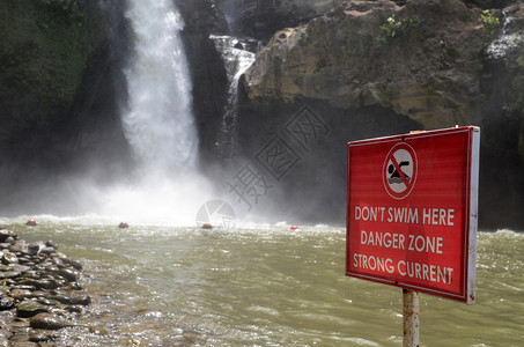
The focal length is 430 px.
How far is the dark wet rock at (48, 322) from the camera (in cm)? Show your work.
Edge pixels: (29, 320), (67, 323)
True span ≈ 37.3 cm
Span in pixels = √((67 - 29)² + (323 - 320)²) = 38 px
Depth = focal length × true span / span in pixels = 430 × 37.3 / 38 = 422.1 cm
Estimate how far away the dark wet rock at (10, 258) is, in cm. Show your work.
Edge pixels: (0, 259), (17, 259)
True span ≈ 24.9 cm
Span in pixels = 17 - 0 = 17 px
Depth = focal length × true span / span in pixels = 430 × 24.9 / 17 = 629.8 cm
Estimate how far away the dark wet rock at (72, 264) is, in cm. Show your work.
Edge pixels: (59, 257), (82, 269)
True span ≈ 40.8 cm
Span in pixels = √((82 - 59)² + (269 - 257)²) = 26 px
Depth = focal length × true span / span in pixels = 430 × 40.8 / 26 = 674.8 cm
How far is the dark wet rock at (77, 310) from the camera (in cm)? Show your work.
Edge pixels: (67, 309), (86, 310)
True span ≈ 21.0 cm
Span in pixels = √((86 - 67)² + (310 - 309)²) = 19 px
Depth = focal length × true span / span in pixels = 430 × 21.0 / 19 = 475.3 cm
